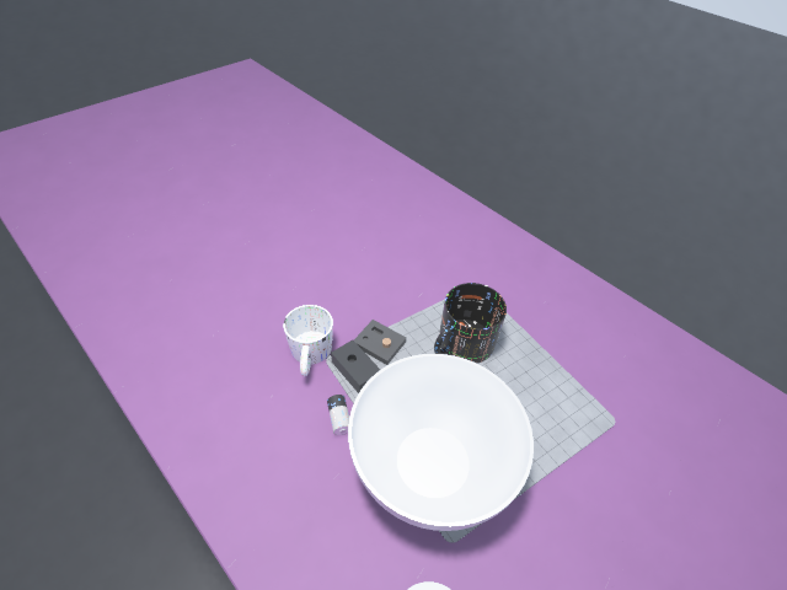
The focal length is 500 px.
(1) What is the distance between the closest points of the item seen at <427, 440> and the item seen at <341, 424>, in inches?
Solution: 1.4 in
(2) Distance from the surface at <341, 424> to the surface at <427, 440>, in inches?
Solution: 4.7 in
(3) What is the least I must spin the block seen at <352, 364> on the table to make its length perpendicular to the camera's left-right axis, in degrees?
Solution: 42°
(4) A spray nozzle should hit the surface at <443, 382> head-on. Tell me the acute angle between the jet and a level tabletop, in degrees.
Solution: 30°
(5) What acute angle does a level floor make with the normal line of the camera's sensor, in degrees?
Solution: 48°
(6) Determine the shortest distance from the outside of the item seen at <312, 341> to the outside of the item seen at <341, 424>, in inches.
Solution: 1.8 in
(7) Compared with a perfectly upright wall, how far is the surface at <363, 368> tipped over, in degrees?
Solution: 90°
